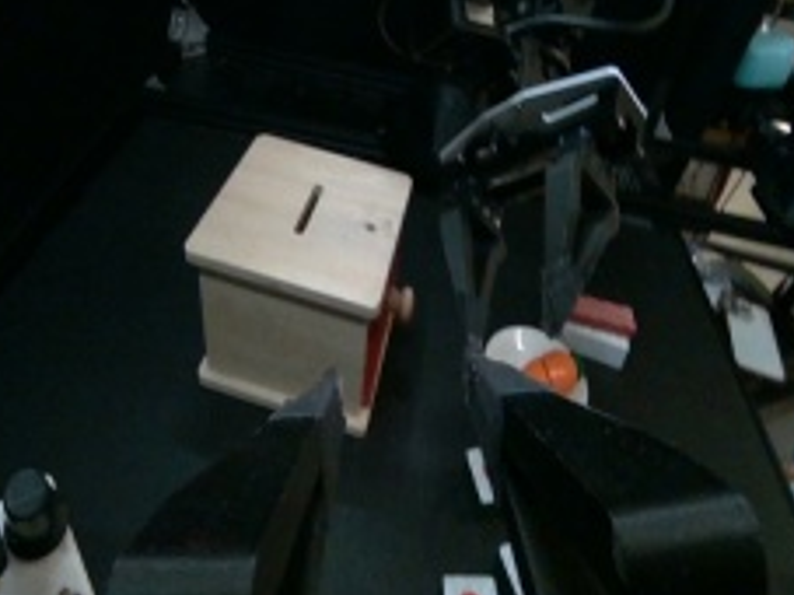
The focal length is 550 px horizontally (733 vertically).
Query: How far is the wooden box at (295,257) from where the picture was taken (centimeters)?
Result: 40.5
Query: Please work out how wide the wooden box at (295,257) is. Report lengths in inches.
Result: 5.8
